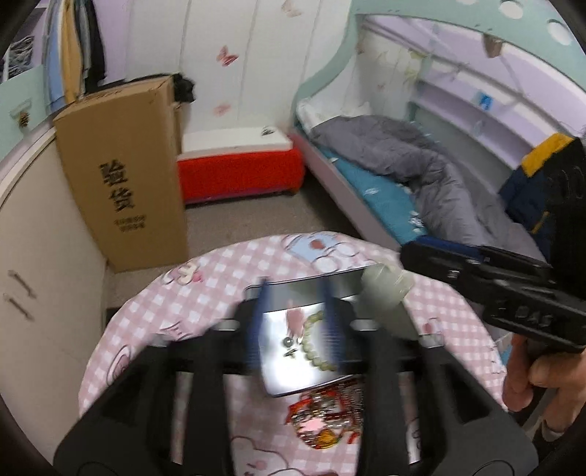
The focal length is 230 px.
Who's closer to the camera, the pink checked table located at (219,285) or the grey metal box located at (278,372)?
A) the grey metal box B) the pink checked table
A) the grey metal box
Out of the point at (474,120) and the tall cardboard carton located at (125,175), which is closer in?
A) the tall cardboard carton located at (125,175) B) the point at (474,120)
A) the tall cardboard carton located at (125,175)
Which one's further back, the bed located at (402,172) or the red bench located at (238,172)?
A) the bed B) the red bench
B) the red bench
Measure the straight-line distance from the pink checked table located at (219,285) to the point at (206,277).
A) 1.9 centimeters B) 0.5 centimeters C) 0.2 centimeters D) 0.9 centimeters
A) 1.9 centimeters
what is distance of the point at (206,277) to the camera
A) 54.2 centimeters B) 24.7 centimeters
B) 24.7 centimeters
